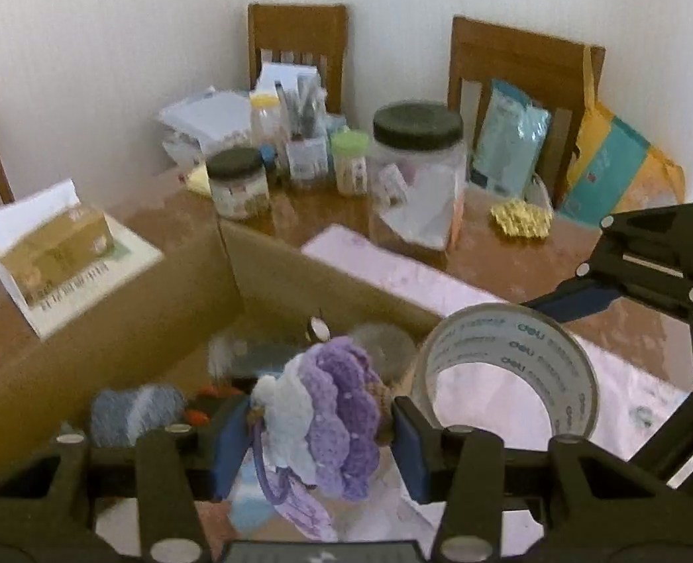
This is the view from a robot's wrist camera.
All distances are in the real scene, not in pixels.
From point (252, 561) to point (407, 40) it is 135 cm.
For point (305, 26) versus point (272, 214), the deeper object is point (305, 26).
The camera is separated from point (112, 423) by 34 cm.
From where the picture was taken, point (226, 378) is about 36 cm away.
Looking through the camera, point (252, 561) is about 6 cm away.
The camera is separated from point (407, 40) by 121 cm.
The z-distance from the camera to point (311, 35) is 132 cm.
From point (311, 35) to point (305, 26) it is 3 cm.
